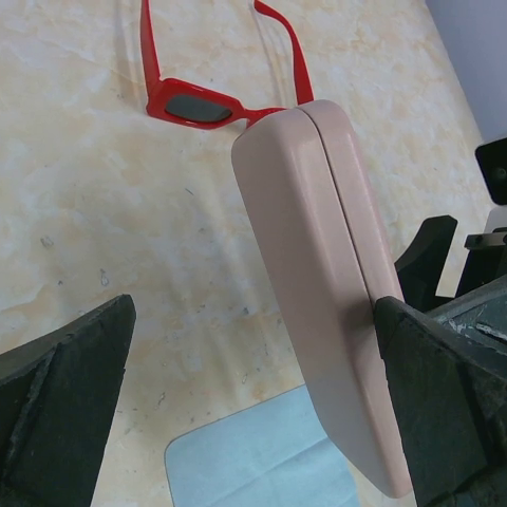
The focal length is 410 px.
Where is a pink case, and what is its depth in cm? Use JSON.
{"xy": [303, 182], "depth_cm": 13.9}
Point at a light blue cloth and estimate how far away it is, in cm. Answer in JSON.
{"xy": [268, 454], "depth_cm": 27.8}
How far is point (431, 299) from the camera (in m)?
0.252
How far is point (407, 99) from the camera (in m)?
0.524
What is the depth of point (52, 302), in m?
0.231
